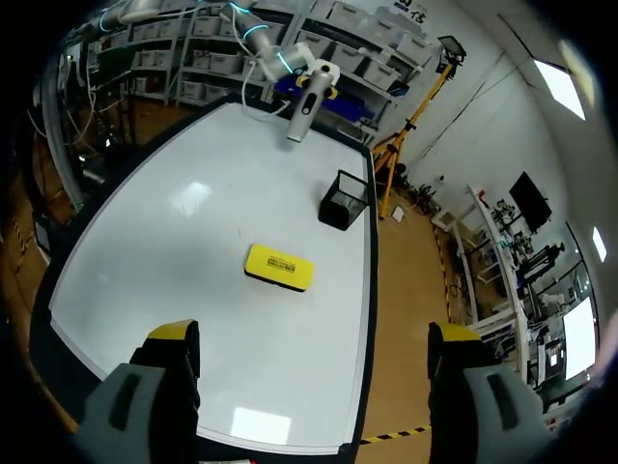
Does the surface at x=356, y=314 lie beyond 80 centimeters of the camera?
Nope.
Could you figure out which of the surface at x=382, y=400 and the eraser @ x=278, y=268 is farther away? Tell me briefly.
That's the surface at x=382, y=400.
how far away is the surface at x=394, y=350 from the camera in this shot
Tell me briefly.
Close to 117.9 centimeters.
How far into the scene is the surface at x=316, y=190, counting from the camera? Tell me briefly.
Around 49.8 centimeters.
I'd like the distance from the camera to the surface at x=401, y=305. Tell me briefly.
The camera is 141.1 centimeters from the surface at x=401, y=305.
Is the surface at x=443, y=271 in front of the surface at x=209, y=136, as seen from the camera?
Nope.
